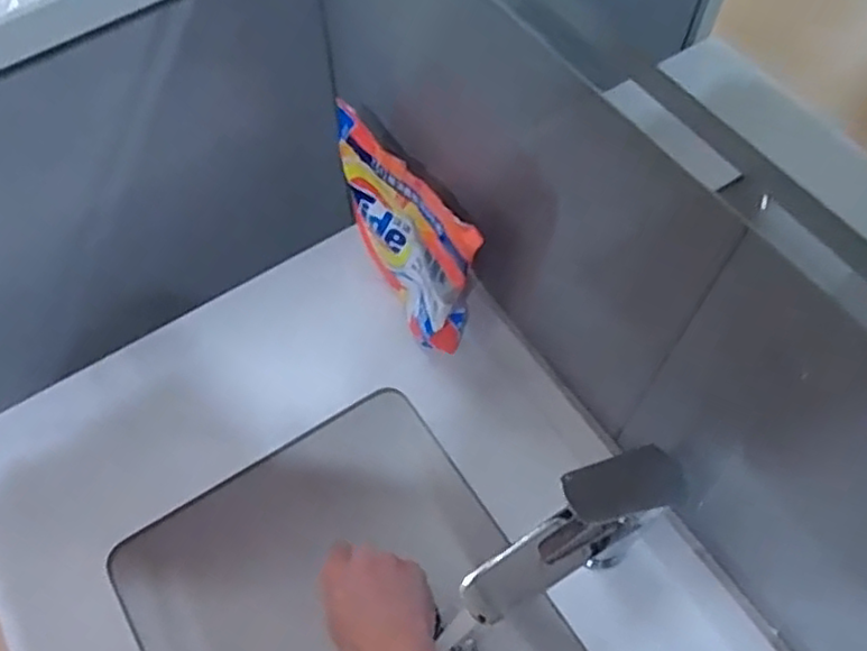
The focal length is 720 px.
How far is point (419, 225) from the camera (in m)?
0.63
